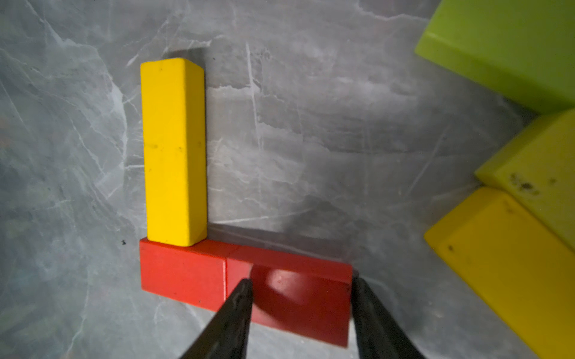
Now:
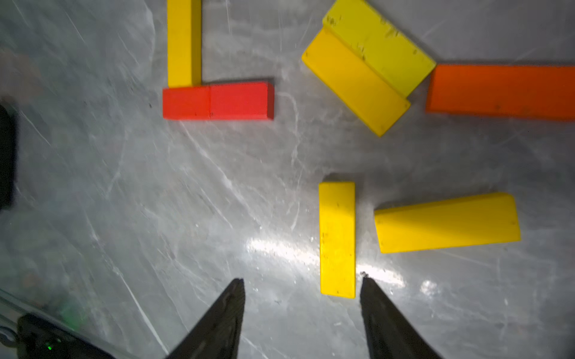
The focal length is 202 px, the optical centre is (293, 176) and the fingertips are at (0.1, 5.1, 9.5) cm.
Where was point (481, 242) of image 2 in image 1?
out of view
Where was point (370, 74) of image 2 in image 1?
out of view
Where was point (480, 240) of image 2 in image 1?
out of view
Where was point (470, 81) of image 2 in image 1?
out of view
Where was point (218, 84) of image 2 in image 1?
[239, 240]
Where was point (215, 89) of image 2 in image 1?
[235, 259]
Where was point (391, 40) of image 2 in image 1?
out of view
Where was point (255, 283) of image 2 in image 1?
out of view
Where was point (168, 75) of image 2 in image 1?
[147, 218]
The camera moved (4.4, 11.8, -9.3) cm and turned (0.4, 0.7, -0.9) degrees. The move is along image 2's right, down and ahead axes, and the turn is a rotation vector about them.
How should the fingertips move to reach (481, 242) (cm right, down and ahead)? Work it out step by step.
Match in image 1: out of view, so can't triangulate
Depth by eye ≈ 14.0 cm
Right of the camera ≈ 13.1 cm
Down from the camera ≈ 4.3 cm
From the fingertips = (right, down, depth) - fingertips = (13.1, 4.3, 14.0) - (0.1, 5.1, 9.5) = (13.0, -0.8, 4.5) cm
Would the fingertips close on that exact spot? no
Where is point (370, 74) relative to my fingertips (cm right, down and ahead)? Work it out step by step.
Match in image 1: out of view, so can't triangulate
Depth by eye ≈ 15.5 cm
Right of the camera ≈ 5.9 cm
Down from the camera ≈ -7.3 cm
From the fingertips = (right, down, depth) - fingertips = (5.9, -7.3, 15.5) - (0.1, 5.1, 9.5) = (5.8, -12.4, 6.0) cm
Would the fingertips close on that exact spot? no
